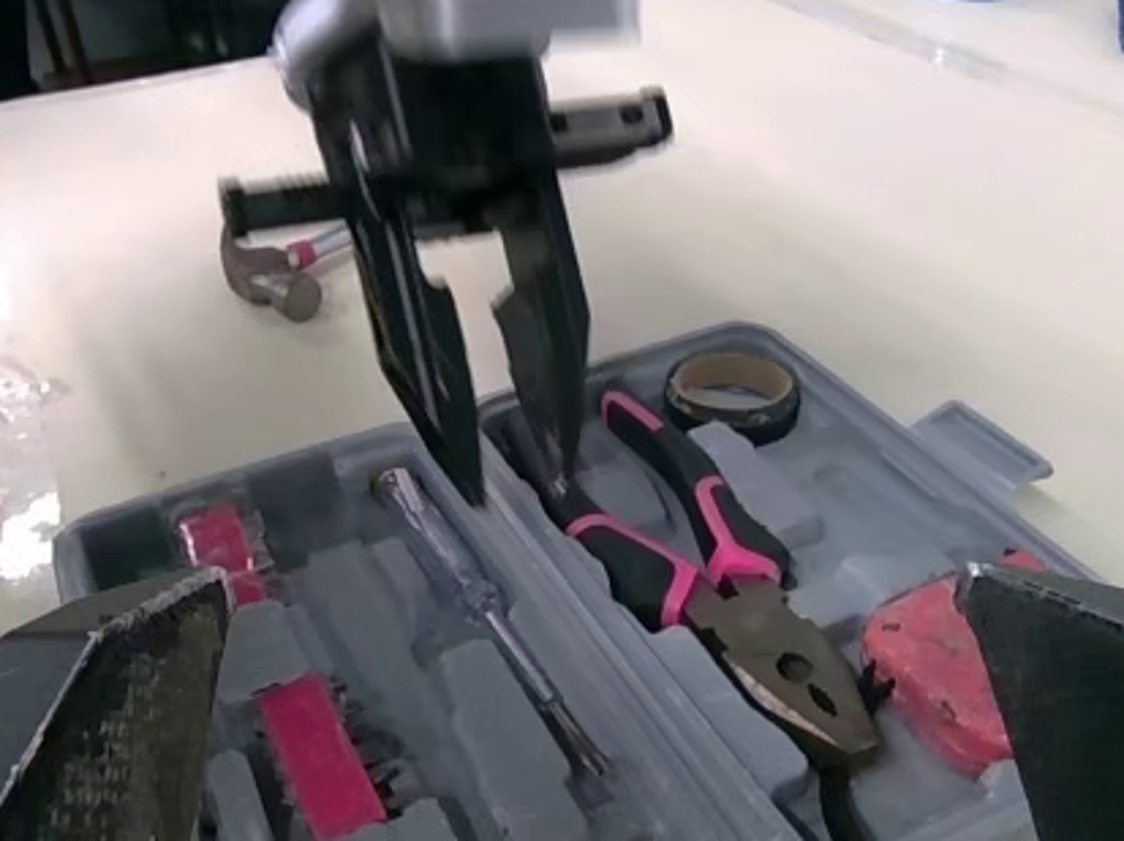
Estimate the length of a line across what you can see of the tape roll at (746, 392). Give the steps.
Physical size ~ 4.2 cm
Edge pixels: (669, 372), (796, 406)
Size in pixels = sqrt((796 - 669)**2 + (406 - 372)**2) = 131 px
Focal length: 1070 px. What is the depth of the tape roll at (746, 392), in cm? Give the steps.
Depth = focal length * physical size / size in pixels = 1070 * 4.2 / 131 = 34.3 cm
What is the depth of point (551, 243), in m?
0.24
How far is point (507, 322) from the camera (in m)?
0.26
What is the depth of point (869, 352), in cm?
38.3
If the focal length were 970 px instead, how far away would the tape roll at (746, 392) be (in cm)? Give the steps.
Depth = focal length * physical size / size in pixels = 970 * 4.2 / 131 = 31.1 cm
